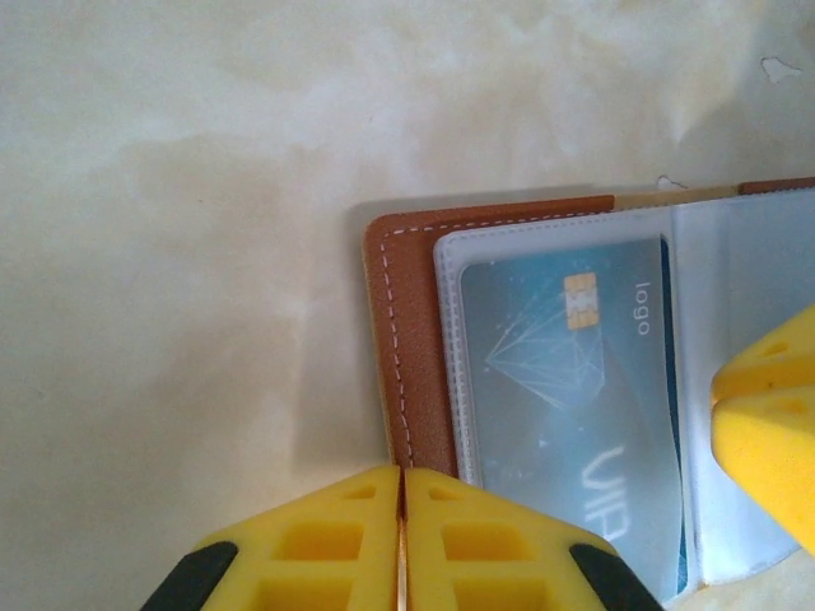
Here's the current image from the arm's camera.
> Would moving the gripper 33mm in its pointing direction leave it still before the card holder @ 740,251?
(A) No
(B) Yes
B
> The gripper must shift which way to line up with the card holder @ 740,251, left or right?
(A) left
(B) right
B
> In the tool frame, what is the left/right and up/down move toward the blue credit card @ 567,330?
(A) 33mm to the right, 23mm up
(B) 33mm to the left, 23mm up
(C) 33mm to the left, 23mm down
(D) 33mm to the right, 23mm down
A
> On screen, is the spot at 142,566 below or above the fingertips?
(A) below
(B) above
A
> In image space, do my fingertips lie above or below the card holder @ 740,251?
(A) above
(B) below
B
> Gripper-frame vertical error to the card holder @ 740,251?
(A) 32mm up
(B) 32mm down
A
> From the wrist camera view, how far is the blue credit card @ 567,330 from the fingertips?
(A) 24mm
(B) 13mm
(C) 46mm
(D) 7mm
C
